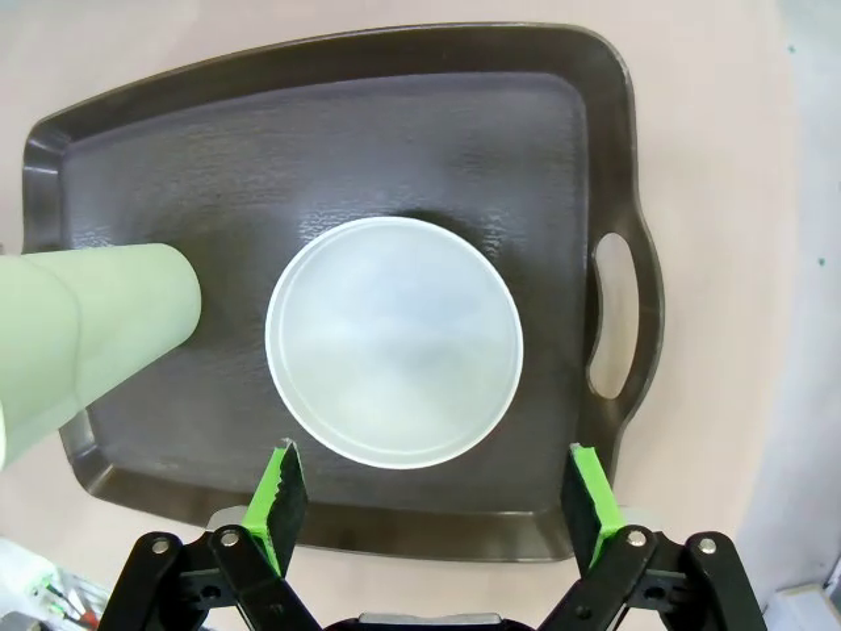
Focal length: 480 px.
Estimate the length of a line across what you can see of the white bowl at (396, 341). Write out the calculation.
True span ≈ 11.5 cm
Opposite edges: (301, 250), (487, 436)
Apparent span = sqrt((487 - 301)^2 + (436 - 250)^2) = 263 px
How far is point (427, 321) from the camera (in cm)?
24.4
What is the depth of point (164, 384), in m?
0.283
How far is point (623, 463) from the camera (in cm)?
26.4
